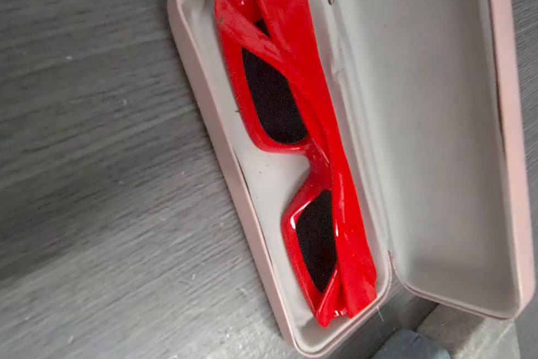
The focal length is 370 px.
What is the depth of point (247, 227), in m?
0.16
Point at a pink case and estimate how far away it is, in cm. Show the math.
Location: (413, 25)
Opposite edges: (216, 152), (518, 92)
Apparent size = sqrt((518 - 216)^2 + (152 - 92)^2) = 308 px
Physical size ≈ 11.3 cm
Depth = focal length * physical size / apparent size = 370 * 11.3 / 308 = 13.6 cm
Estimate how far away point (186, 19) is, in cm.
13.8
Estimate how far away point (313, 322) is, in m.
0.19
